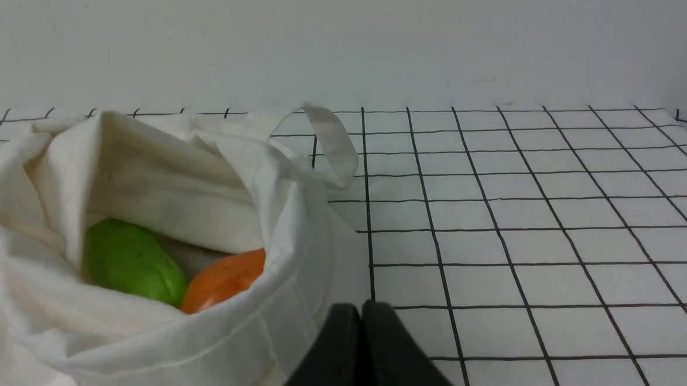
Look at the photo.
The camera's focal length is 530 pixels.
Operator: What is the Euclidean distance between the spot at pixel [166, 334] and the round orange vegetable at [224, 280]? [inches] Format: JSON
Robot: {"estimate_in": 3.7}
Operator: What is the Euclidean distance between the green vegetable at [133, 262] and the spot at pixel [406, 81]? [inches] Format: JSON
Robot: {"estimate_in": 13.0}
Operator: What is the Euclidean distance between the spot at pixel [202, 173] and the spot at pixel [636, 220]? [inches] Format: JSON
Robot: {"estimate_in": 12.1}
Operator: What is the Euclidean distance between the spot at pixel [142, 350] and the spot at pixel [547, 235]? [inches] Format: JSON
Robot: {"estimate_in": 11.2}
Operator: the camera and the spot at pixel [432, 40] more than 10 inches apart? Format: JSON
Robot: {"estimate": true}
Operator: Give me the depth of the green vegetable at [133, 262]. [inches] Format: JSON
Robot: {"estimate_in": 11.9}
